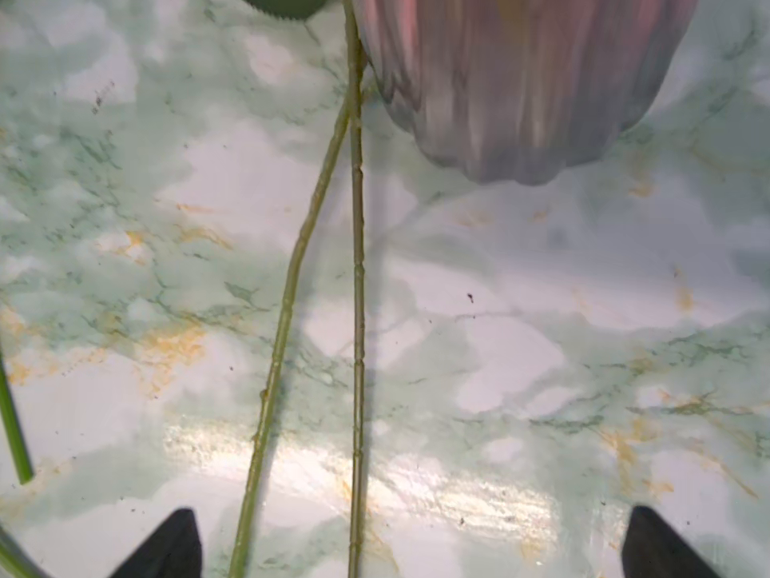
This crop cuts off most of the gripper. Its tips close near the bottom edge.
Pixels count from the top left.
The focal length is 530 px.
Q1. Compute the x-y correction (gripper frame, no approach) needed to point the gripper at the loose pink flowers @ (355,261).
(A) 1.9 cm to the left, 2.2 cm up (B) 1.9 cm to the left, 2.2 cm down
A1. B

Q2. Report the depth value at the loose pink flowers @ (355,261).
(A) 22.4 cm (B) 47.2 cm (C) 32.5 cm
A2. A

